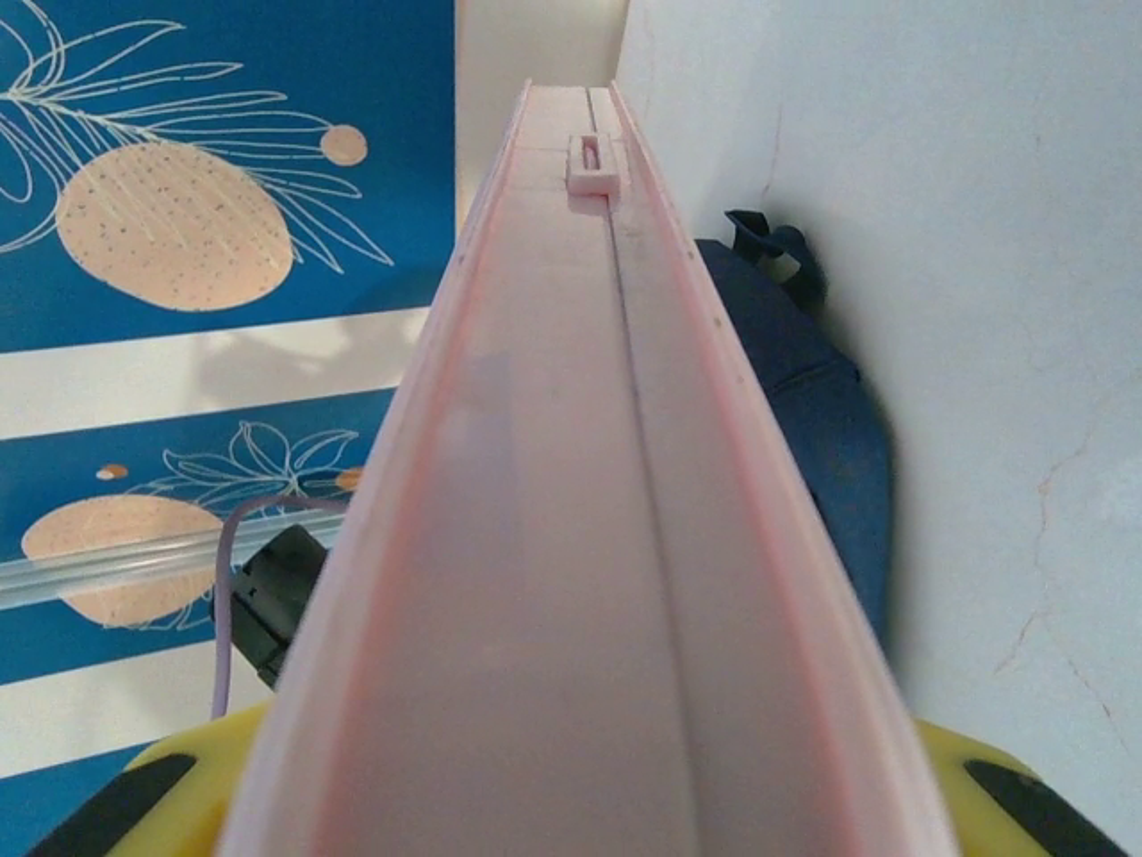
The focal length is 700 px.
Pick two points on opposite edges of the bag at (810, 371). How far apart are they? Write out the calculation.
Actual size ~ 19.2 cm
Edge pixels: (737, 211), (893, 552)
Size in the image = sqrt((893 - 737)**2 + (552 - 211)**2) = 375 px
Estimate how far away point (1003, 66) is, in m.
0.234
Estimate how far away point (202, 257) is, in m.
0.601
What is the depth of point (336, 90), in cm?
52.0
